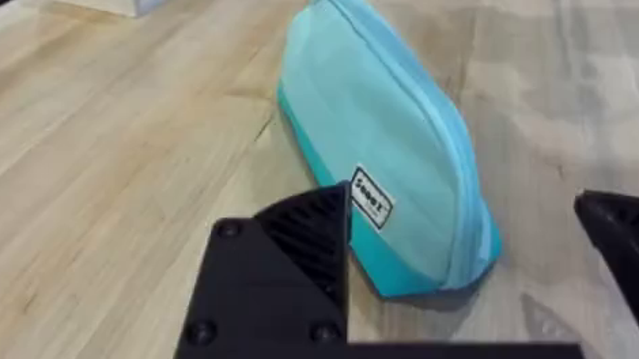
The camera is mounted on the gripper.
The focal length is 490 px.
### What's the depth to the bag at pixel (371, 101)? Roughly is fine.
10 inches

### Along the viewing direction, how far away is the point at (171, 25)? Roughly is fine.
21 inches

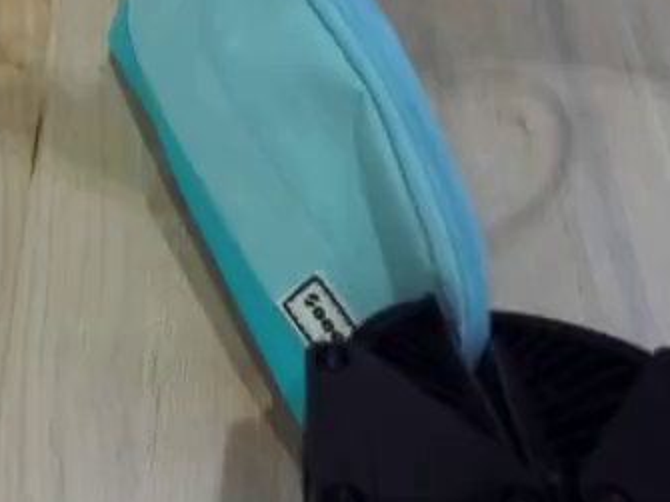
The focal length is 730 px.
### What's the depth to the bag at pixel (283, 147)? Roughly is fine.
8 inches

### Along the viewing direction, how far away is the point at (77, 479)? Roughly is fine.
9 inches

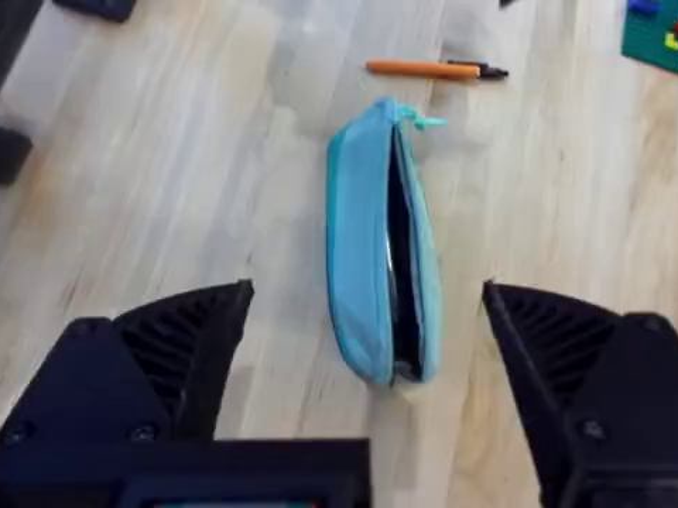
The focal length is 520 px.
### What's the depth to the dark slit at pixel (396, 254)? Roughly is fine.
15 inches

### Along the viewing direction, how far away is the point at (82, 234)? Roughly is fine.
17 inches

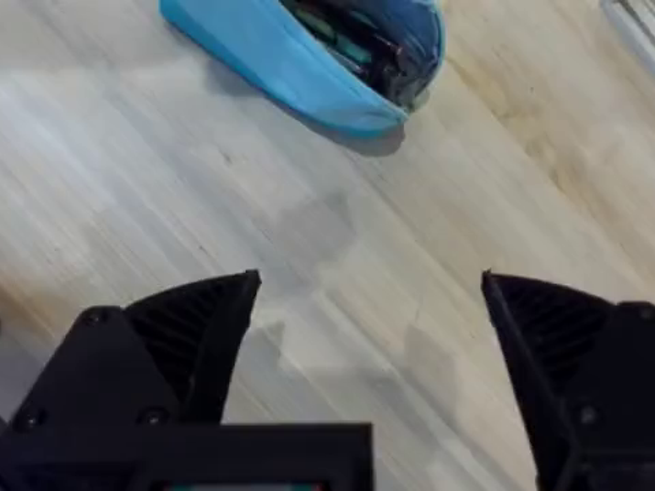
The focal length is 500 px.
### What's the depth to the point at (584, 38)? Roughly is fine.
19 inches

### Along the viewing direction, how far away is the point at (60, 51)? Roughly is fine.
16 inches

